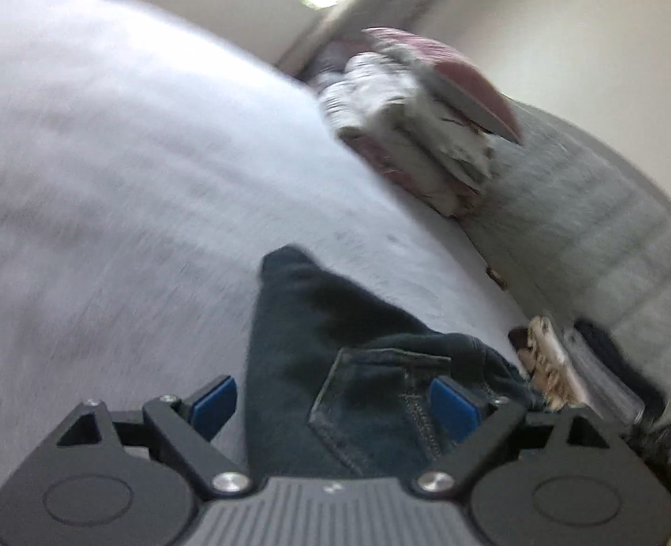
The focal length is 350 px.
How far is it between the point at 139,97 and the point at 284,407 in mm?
427

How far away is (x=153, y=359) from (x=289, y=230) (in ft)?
0.735

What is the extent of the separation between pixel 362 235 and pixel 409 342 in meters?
0.286

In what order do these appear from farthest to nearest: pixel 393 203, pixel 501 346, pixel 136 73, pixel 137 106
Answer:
1. pixel 393 203
2. pixel 501 346
3. pixel 136 73
4. pixel 137 106

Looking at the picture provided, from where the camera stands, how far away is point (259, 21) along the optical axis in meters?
1.806

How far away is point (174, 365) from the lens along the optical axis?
164 millimetres

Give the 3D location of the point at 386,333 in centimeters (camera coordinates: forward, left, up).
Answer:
(23.5, -3.5, -4.1)

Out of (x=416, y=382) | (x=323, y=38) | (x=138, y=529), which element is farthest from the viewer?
(x=323, y=38)

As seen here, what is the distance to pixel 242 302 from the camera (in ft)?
0.771

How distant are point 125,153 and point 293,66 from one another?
2117mm

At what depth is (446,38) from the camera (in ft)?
6.078

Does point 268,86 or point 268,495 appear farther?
point 268,86

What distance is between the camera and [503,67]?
1.438m

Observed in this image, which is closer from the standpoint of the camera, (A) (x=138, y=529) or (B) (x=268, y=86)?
(A) (x=138, y=529)

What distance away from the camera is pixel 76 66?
0.314 meters

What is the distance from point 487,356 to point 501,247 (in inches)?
34.97

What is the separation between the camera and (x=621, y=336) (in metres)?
0.663

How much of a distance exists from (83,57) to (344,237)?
0.498m

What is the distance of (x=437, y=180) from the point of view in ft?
3.334

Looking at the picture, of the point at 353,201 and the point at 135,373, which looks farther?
the point at 353,201

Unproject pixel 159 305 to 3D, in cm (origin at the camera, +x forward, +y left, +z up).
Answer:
(18.5, 10.3, -1.8)

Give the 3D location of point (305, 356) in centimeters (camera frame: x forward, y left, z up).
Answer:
(19.1, 1.7, -4.6)

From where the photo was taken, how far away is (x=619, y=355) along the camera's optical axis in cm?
46.7
